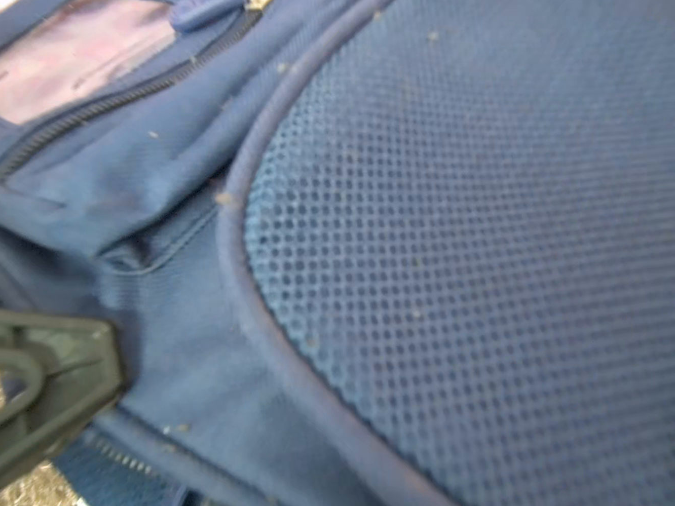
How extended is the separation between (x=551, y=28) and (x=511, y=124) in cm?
2.4

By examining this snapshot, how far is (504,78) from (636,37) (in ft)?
0.090

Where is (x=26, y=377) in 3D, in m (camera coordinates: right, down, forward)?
(-0.061, 0.023, 0.065)

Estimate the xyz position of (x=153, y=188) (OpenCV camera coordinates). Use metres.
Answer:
(-0.045, -0.015, 0.084)

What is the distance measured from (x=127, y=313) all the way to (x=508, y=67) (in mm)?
96

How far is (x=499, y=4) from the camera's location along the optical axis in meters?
0.076

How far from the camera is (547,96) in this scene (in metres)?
0.065

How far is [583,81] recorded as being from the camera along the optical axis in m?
0.066

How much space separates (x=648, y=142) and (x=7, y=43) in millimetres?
273

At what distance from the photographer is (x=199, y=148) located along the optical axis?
8.7 centimetres

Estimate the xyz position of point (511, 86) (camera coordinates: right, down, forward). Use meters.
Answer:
(0.033, -0.029, 0.067)

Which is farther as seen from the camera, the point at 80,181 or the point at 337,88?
the point at 80,181

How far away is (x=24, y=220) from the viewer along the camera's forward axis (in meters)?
0.090

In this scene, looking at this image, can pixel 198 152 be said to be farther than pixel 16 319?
Yes

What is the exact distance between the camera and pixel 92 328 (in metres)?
0.073

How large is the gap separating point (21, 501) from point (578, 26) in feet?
1.024

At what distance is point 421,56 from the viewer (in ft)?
0.232

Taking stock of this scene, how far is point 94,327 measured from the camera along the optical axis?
0.073 meters

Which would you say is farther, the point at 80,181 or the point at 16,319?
the point at 80,181

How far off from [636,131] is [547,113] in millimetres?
16

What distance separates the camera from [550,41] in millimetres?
70
